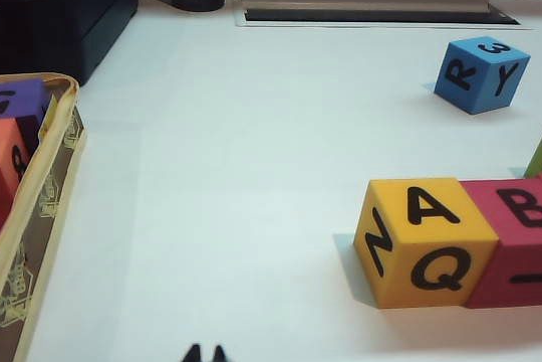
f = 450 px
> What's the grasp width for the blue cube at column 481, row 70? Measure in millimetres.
I'd put it at 70 mm.
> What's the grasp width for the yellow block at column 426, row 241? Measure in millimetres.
I'd put it at 78 mm.
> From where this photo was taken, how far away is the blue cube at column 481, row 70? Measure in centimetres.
Its depth is about 40.0 cm.
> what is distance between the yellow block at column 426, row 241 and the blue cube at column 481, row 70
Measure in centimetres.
25.0 cm
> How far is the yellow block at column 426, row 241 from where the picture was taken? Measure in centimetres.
Roughly 21.9 cm from the viewpoint.
